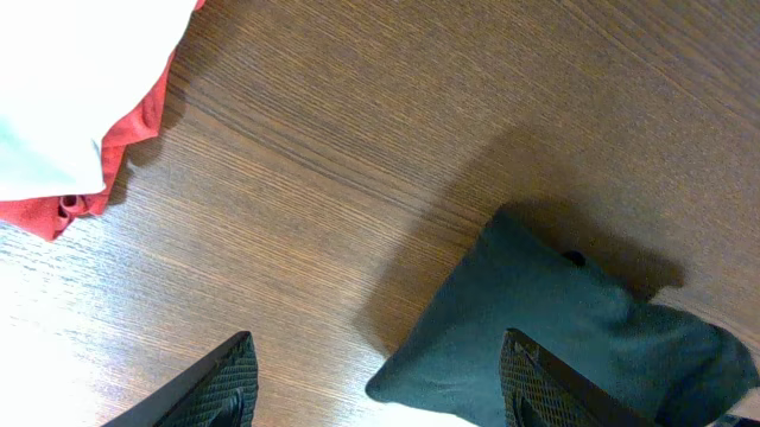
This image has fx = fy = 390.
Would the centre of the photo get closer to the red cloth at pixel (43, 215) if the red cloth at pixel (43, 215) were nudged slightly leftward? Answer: no
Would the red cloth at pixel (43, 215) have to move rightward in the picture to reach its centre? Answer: yes
